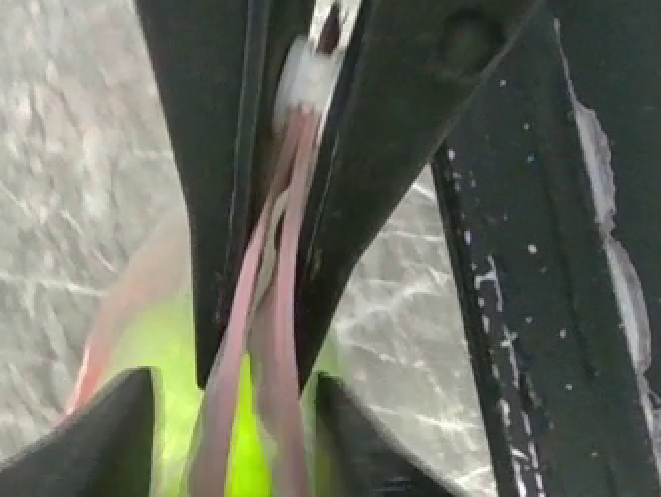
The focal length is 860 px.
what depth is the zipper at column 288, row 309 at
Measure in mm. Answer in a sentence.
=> I'd estimate 130 millimetres.
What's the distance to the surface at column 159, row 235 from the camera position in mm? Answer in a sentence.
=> Its depth is about 436 millimetres.
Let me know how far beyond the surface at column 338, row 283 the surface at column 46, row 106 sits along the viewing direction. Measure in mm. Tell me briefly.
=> Roughly 333 millimetres farther from the camera.
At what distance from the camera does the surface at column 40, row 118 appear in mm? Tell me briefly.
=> Looks like 463 millimetres.
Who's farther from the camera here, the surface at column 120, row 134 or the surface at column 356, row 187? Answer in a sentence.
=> The surface at column 120, row 134 is deeper.
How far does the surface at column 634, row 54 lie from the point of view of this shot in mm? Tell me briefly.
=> 412 millimetres from the camera.
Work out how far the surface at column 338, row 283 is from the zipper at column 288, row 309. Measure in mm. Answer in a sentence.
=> My estimate is 8 millimetres.
